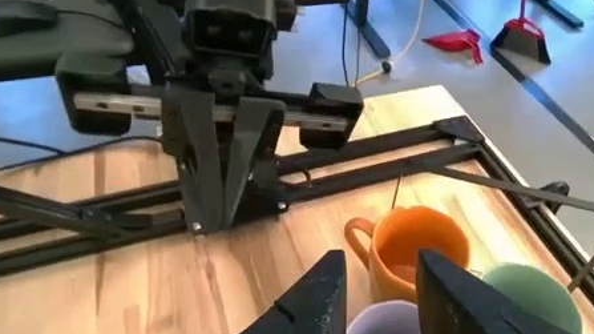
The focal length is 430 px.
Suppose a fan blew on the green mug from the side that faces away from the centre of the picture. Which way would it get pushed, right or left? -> left
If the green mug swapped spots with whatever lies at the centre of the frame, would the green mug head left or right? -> left
